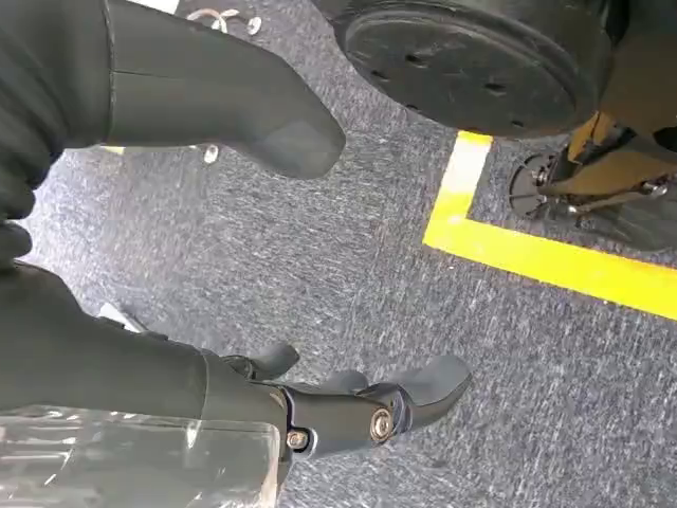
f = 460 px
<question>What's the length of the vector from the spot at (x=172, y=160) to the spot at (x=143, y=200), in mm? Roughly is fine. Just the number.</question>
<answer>160</answer>
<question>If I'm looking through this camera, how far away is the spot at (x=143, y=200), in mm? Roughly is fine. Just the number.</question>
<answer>1339</answer>
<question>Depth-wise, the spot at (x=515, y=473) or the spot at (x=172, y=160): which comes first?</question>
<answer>spot at (x=515, y=473)</answer>
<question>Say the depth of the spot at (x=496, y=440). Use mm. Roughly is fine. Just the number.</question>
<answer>649</answer>
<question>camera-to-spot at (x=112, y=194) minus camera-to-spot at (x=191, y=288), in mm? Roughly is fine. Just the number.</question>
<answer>316</answer>
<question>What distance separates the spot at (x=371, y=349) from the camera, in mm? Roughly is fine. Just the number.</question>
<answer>803</answer>
